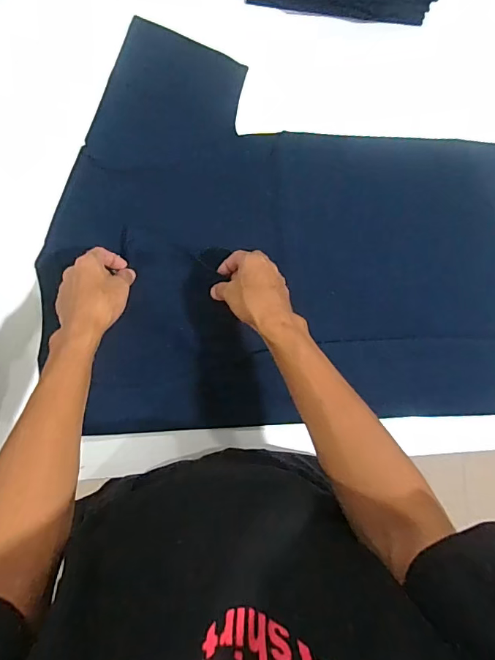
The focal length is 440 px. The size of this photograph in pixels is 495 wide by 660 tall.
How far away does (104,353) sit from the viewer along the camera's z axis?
56.5 centimetres

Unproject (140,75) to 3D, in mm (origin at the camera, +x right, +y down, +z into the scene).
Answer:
(-152, -360, 578)

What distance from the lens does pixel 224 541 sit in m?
0.450

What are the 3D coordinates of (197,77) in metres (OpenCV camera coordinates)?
(-0.072, -0.365, 0.590)

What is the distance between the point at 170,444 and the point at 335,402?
25.8 cm

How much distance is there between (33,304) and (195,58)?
0.413 m

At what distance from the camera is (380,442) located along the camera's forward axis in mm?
428

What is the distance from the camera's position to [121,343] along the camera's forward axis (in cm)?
57.5

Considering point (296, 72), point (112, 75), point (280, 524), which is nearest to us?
point (280, 524)

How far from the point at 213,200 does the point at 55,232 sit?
21.8cm

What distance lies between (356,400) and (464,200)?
0.395 metres

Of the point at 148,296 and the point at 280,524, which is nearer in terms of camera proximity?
the point at 280,524

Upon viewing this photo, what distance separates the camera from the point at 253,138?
0.607m

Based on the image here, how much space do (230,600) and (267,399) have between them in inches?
9.29

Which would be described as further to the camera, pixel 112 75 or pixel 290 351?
pixel 112 75

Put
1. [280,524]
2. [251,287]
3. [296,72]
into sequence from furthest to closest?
[296,72]
[251,287]
[280,524]

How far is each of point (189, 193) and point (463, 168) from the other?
1.349ft

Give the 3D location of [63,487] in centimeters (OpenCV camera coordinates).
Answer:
(-16.0, 13.4, 39.0)

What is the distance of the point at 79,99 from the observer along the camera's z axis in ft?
1.930

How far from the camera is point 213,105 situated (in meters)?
0.595

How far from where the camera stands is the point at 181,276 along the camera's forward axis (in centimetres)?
59.0

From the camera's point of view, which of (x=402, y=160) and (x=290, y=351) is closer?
(x=290, y=351)

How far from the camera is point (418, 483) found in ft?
1.334
